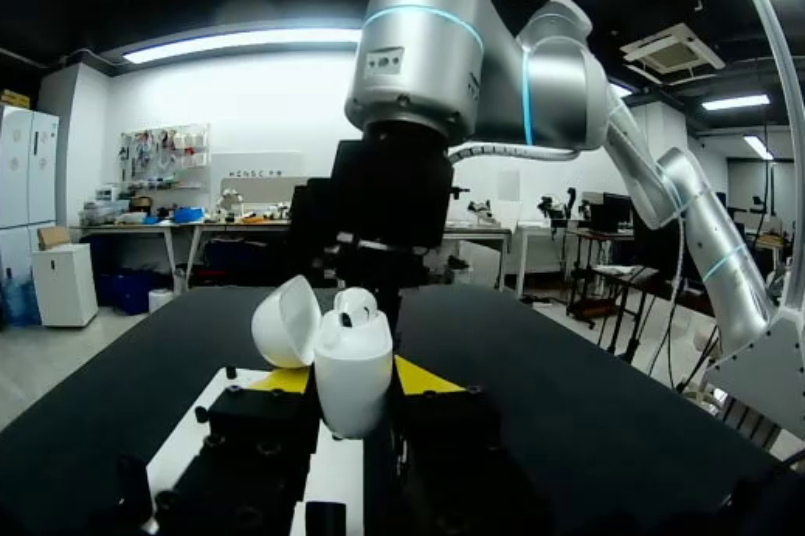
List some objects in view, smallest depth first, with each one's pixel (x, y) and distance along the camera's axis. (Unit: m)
blue plastic box: [182, 214], 2.586 m
white pegboard: [180, 155], 2.891 m

